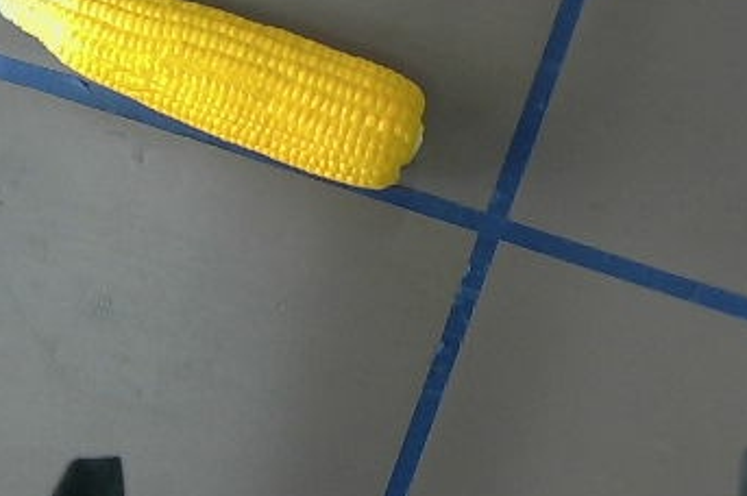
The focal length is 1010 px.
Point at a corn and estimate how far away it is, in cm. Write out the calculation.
Location: (279, 94)
Endpoints: (185, 120), (224, 12)
Size in the image = √((224 − 185)² + (120 − 12)²) = 115 px
True size ≈ 4.6 cm
Distance = focal length × true size ÷ size in the image = 1010 × 4.6 ÷ 115 = 40.4 cm
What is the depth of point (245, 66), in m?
0.395
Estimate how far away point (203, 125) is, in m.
0.408
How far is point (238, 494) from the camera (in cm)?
46.2
